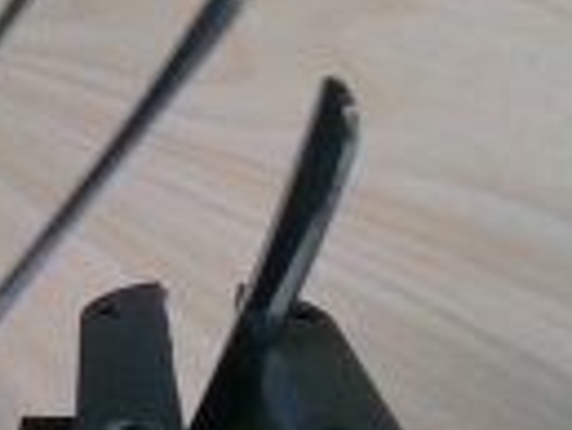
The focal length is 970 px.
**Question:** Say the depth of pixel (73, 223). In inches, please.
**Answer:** 8.7 in

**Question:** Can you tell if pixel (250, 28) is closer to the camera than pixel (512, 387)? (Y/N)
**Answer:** N

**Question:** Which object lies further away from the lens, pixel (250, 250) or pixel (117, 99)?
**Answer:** pixel (117, 99)

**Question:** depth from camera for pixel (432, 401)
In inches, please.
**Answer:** 5.6 in

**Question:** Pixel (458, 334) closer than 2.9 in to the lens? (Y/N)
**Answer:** N

